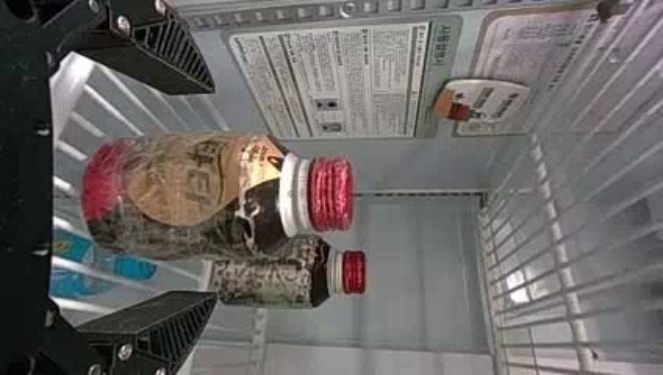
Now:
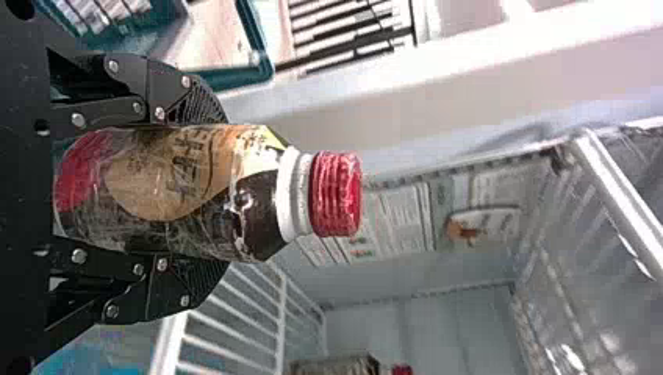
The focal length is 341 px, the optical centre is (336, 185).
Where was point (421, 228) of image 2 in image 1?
[405, 99]
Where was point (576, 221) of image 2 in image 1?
[607, 88]
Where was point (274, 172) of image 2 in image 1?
moved
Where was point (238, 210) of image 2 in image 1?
moved
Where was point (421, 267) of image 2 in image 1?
[393, 158]
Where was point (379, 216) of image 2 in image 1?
[358, 65]
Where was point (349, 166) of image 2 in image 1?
moved
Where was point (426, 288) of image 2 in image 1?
[393, 187]
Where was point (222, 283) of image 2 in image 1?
[141, 108]
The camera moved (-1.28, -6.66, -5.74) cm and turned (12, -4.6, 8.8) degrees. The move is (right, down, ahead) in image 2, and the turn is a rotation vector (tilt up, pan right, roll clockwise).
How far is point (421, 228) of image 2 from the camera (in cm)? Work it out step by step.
Match in image 1: (405, 99)
Lens distortion: small
Corrected for the turn = (405, 99) rotated by (-12, 4.6, -8.8) degrees = (423, 160)
Shift in y = 160 - 228 = -68 px
Pixels from centre = 160 - 185 = -25 px
Depth = (focal length * move down - pixels from centre * move ahead) / shift = (341 * (-6.66) - (-25) * (-5.74)) / (-68) = (-2271.06 - 143.5) / (-68) = -2414.56 / (-68) = 35.5 cm
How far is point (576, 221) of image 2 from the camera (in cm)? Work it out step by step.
Match in image 1: (607, 88)
Lens distortion: small
Corrected for the turn = (607, 88) rotated by (-12, 4.6, -8.8) degrees = (626, 115)
Shift in y = 115 - 221 = -106 px
Pixels from centre = 115 - 185 = -70 px
Depth = (focal length * move down - pixels from centre * move ahead) / shift = (341 * (-6.66) - (-70) * (-5.74)) / (-106) = (-2271.06 - 401.8) / (-106) = -2672.86 / (-106) = 25.2 cm
